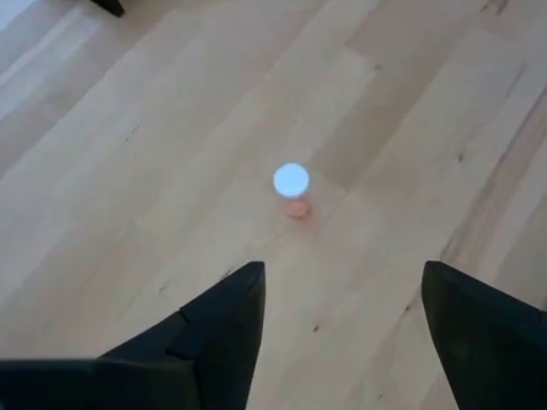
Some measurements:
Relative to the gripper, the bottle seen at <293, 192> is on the left.
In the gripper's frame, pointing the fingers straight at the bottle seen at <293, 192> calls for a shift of 2.0 cm left and 2.9 cm down.
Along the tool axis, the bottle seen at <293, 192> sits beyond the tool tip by 18.7 cm.
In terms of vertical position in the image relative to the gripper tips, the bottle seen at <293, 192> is further up.
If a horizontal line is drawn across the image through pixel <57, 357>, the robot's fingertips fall above it.
